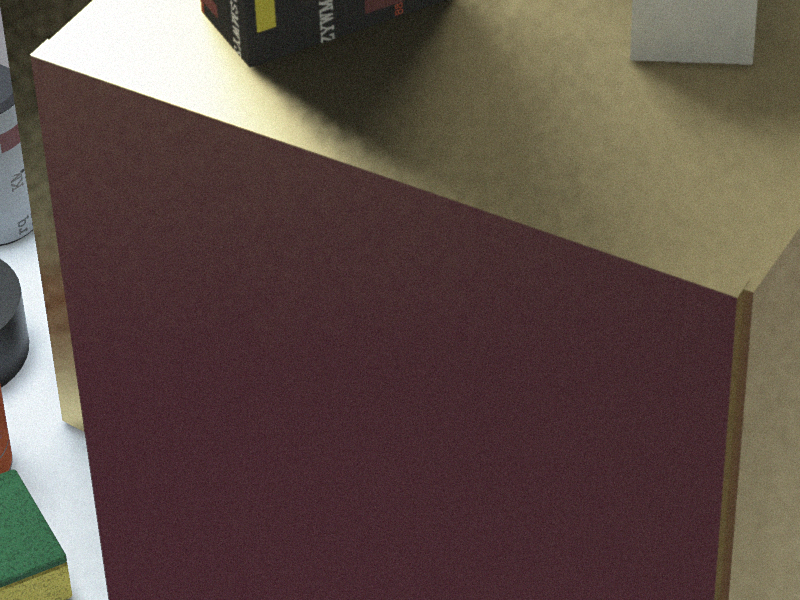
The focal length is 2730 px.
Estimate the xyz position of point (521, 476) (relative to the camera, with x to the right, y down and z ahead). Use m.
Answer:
(0.045, 0.066, 1.021)

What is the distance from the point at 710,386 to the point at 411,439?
0.146 meters

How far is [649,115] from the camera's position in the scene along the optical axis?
98.3 centimetres

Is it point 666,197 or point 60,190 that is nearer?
point 666,197

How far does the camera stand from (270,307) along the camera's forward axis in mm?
1037

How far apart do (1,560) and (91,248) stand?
638mm

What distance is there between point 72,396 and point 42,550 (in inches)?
5.66

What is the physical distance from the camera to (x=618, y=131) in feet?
3.205

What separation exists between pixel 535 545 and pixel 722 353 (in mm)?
149

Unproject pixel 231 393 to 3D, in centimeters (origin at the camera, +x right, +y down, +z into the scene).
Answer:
(-6.7, 3.7, 108.2)

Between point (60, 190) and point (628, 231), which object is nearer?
point (628, 231)

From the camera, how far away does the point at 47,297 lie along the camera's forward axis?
173.8 centimetres

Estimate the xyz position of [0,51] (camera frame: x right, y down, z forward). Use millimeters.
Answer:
(-355, -221, 2428)

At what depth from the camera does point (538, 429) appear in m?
1.000

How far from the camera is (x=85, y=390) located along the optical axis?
1.132 m

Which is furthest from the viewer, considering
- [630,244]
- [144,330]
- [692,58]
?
[144,330]

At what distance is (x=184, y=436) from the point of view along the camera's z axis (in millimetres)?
1116

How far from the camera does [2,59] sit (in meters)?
2.433

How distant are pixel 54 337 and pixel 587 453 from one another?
82.0 cm

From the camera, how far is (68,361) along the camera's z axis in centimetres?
176.7

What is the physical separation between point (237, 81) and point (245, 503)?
0.661ft

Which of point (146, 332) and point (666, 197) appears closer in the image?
point (666, 197)

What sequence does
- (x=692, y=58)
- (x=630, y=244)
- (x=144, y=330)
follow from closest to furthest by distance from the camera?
(x=630, y=244)
(x=692, y=58)
(x=144, y=330)
